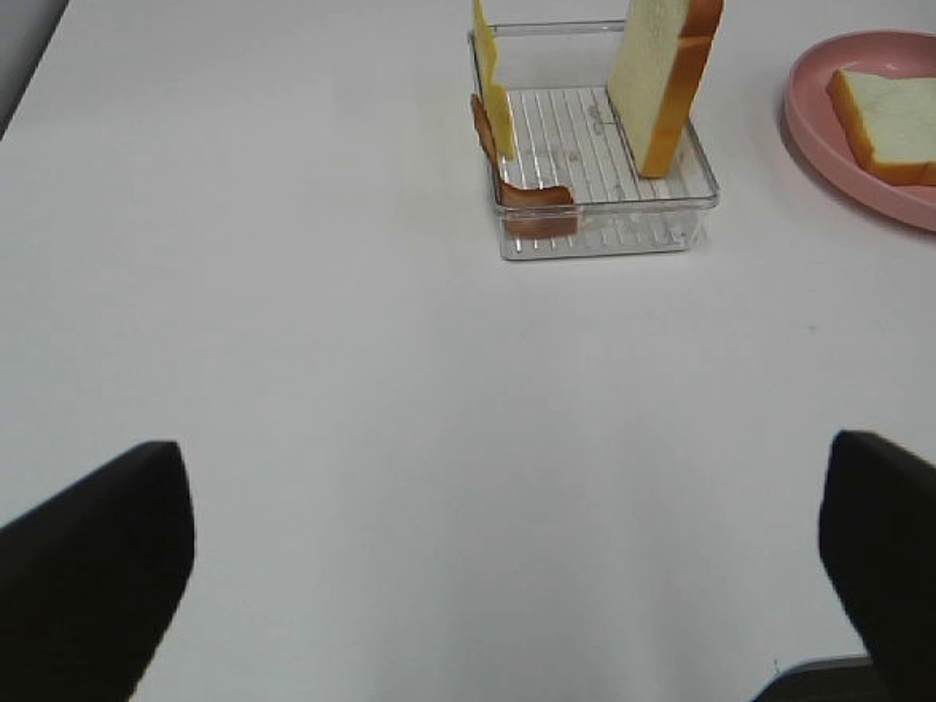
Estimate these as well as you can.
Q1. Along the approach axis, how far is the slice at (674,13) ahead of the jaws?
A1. ~15.4 inches

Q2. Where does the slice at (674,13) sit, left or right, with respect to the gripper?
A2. Right

